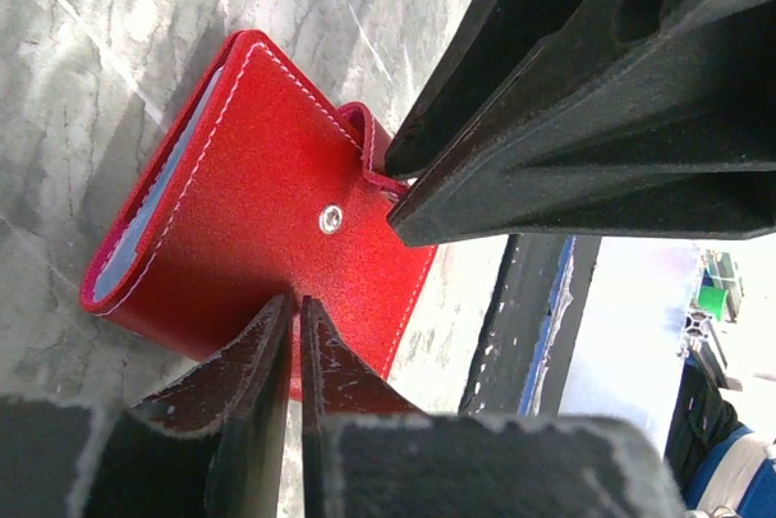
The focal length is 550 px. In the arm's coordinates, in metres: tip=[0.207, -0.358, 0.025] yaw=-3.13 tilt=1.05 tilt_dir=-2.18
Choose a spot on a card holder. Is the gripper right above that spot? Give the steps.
Card holder: pixel (248, 224)
Going straight down, the gripper lands at: (257, 299)
Error right in the image: about -0.016 m
Error up in the image: about 0.023 m
Image right, in the arm's axes = (cos(yaw), sin(yaw)) = (cos(-3.13), sin(-3.13)) = (-1.000, -0.012)
Image up, in the arm's axes = (-sin(yaw), cos(yaw)) = (0.012, -1.000)
Move = error right * image right + error up * image up = -0.016 * (-1.000, -0.012) + 0.023 * (0.012, -1.000) = (0.016, -0.023) m
Target = tip + move = (0.207, -0.358) + (0.016, -0.023) = (0.223, -0.381) m
Distance to move = sqrt(0.016^2 + (-0.023)^2) = 0.028 m
Lined up (within 0.02 m)? 0.028 >= 0.02, so no
